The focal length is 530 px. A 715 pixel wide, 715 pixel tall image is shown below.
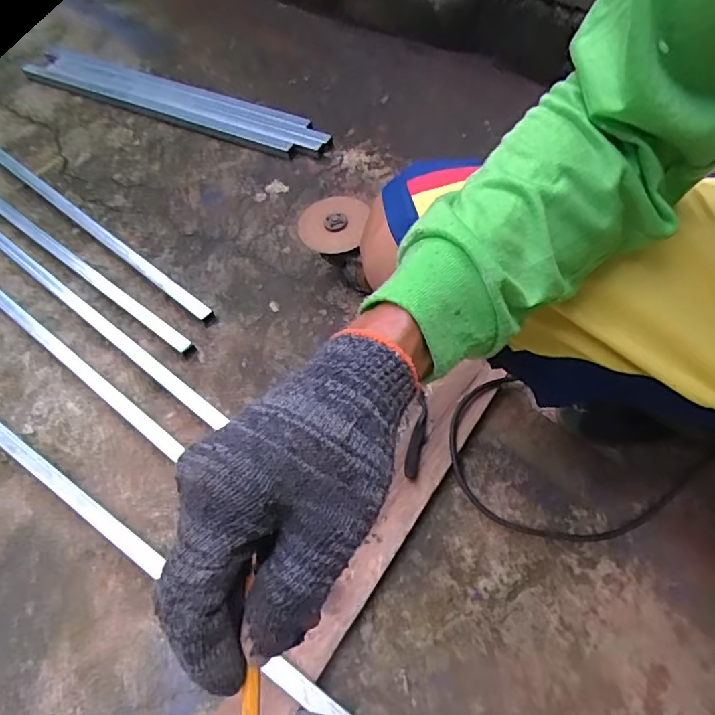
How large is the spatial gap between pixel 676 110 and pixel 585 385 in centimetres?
21.5

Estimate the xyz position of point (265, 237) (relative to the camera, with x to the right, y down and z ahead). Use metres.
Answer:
(-0.136, -0.177, 0.784)

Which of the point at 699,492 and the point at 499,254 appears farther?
the point at 699,492

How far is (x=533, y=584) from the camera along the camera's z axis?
52.9cm

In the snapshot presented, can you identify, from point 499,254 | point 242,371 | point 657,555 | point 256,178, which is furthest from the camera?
point 256,178

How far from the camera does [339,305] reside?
2.357ft

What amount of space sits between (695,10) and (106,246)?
0.750 metres

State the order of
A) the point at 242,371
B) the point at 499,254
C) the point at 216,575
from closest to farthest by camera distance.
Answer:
1. the point at 216,575
2. the point at 499,254
3. the point at 242,371

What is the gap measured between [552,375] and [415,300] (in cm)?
21.5

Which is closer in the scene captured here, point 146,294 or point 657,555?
point 657,555

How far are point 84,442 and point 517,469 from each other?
508 mm

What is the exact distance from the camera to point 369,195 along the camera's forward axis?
2.638 feet

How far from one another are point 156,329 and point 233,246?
0.564ft

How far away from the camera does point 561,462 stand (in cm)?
58.7

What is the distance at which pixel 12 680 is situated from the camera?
1.700 feet

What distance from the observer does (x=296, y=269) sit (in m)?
0.745

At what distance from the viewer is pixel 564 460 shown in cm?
58.8

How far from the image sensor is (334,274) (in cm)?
73.9

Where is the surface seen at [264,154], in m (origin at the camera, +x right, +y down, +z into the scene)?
(-0.152, -0.331, 0.863)

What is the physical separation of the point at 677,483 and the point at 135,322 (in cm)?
67.9

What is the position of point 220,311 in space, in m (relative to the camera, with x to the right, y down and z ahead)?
(-0.184, -0.062, 0.714)

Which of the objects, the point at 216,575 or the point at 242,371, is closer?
the point at 216,575

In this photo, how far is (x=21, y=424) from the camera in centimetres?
65.2
